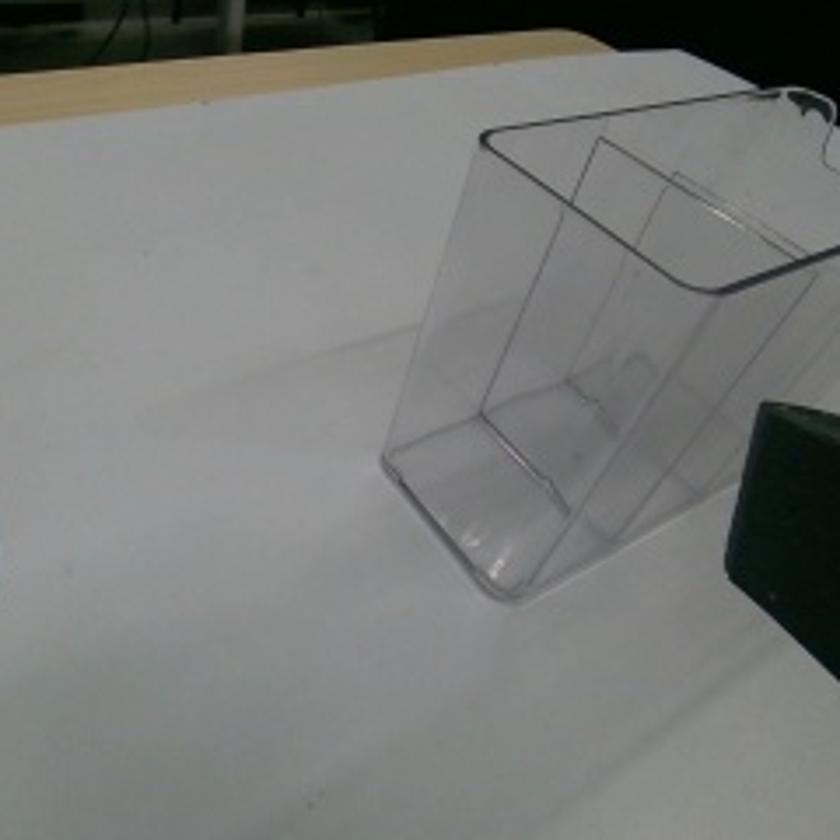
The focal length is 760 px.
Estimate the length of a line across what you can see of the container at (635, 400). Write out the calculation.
Actual size ≈ 16.2 cm
Opposite edges: (409, 495), (828, 98)
Size in pixels = √((828 - 409)² + (495 - 98)²) = 577 px
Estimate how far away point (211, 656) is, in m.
0.18
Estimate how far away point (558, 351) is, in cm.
15.8
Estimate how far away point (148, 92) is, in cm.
42.0
